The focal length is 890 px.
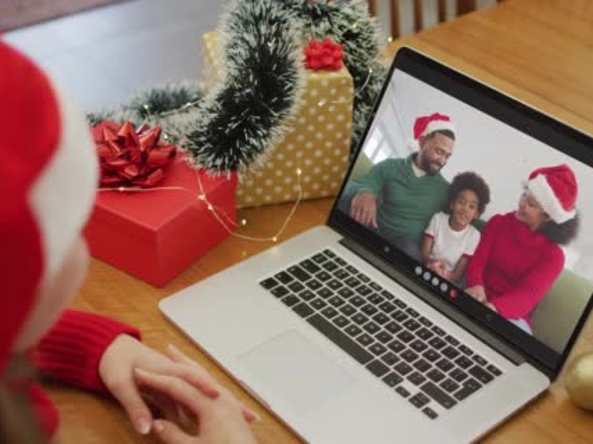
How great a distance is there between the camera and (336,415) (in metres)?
0.82

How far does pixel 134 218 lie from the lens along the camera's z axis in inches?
37.4

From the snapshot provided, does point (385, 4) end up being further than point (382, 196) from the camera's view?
Yes

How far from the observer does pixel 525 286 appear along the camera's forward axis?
884mm

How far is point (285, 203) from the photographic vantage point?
3.66ft

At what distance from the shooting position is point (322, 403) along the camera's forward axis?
32.9 inches

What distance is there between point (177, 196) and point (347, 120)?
24 centimetres

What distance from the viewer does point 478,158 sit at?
93cm

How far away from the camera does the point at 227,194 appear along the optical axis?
103 cm

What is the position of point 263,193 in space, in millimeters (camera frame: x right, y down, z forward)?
(-41, -35, 1097)

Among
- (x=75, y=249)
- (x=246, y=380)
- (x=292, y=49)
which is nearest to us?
(x=75, y=249)

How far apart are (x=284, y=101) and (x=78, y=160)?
1.56ft

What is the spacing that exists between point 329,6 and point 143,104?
272 millimetres

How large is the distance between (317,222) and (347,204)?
6 centimetres

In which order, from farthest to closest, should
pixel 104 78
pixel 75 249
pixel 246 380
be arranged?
pixel 104 78, pixel 246 380, pixel 75 249

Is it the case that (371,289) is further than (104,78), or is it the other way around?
(104,78)

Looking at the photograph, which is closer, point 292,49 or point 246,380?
point 246,380

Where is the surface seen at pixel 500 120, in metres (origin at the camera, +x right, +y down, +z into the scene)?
(0.21, -0.11, 0.92)

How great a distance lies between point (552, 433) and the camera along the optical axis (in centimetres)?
83

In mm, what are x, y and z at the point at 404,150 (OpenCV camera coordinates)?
(121, -80, 990)

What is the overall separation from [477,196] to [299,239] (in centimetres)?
22

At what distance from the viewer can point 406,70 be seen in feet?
3.25
